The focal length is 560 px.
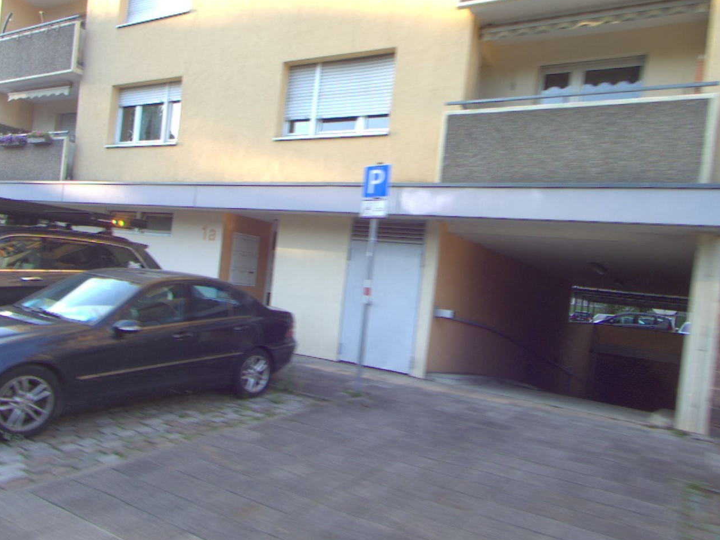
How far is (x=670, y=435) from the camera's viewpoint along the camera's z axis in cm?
686

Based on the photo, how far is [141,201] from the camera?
11576 mm

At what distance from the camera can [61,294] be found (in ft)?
18.6

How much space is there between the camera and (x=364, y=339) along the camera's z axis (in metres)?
9.58

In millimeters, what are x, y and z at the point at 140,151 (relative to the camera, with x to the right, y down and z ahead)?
(-4983, -2562, 12771)

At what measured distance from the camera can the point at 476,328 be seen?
10953 millimetres

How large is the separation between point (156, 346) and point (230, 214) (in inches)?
251

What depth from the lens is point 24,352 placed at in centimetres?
448

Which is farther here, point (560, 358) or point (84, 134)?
point (560, 358)

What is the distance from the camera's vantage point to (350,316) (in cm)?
977

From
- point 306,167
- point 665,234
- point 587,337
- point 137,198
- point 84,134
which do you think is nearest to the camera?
point 665,234

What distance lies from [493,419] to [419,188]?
3.40 meters

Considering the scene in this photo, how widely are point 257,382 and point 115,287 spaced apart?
6.66 ft

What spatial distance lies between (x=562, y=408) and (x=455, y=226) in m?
3.23

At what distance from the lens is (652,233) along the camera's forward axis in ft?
25.4

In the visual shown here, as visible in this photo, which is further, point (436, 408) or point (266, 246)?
point (266, 246)

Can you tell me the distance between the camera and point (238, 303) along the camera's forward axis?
6698 millimetres

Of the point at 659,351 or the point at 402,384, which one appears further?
the point at 659,351

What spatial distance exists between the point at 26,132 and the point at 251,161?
1025 cm

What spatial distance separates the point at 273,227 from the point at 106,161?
4395mm

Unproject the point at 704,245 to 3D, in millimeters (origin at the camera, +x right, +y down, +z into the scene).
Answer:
(4381, -294, 7184)

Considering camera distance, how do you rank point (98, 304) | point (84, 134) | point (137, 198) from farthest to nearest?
1. point (84, 134)
2. point (137, 198)
3. point (98, 304)

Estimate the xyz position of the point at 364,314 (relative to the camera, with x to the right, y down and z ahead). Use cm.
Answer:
(7, 74, 962)
